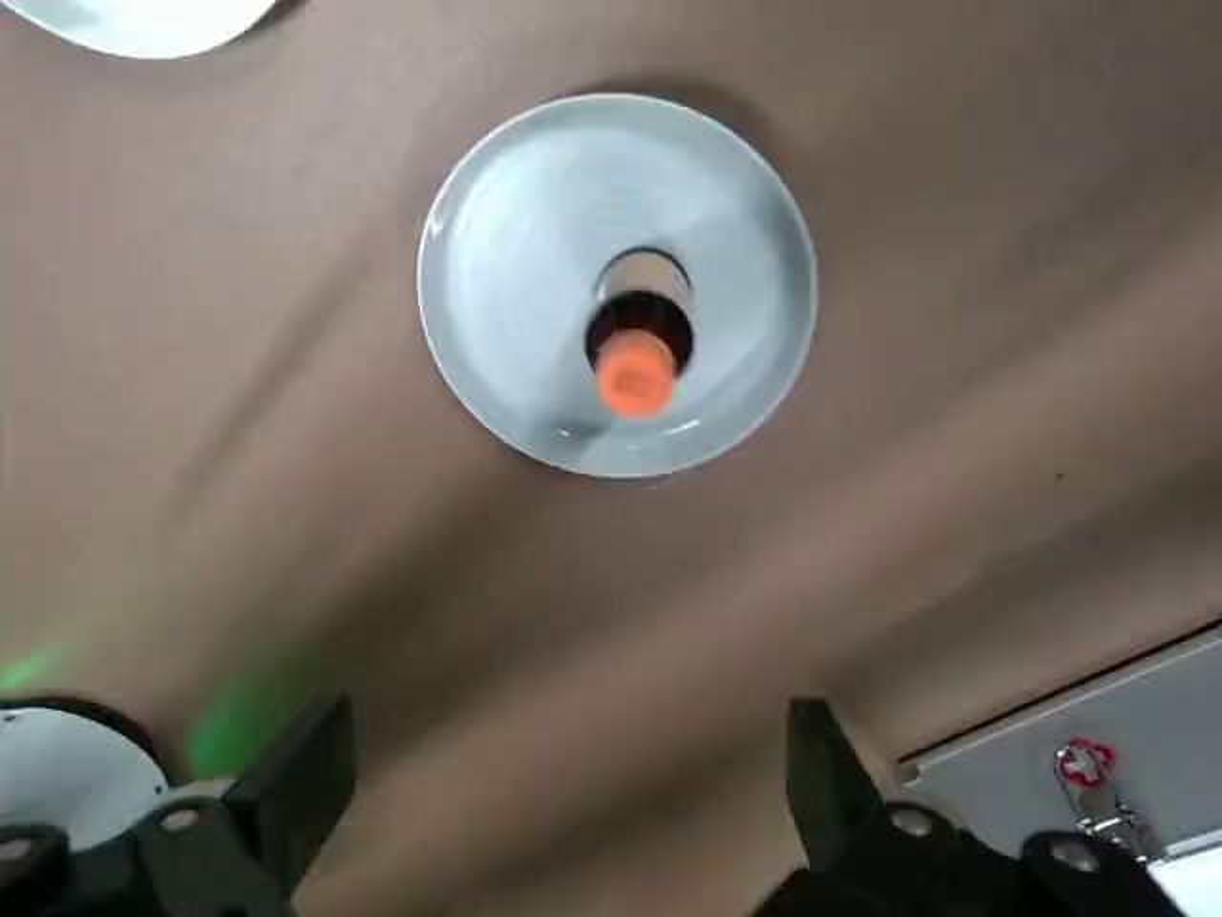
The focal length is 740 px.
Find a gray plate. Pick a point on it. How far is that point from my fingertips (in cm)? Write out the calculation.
Where the fingertips would meet: at (575, 709), depth ≈ 15.6 cm
Gray plate: at (493, 249), depth ≈ 34.1 cm
Ahead = object depth − fingertip depth = 34.1 − 15.6 = 18.5 cm
Right of the fingertips ≈ -4.7 cm
Down from the fingertips ≈ -15.2 cm
Distance = √(ahead² + right² + down²) = √(18.5² + (-4.7)² + (-15.2)²) = 24.4 cm
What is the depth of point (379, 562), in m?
0.468
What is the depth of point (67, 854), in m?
0.097
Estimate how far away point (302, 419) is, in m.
0.410
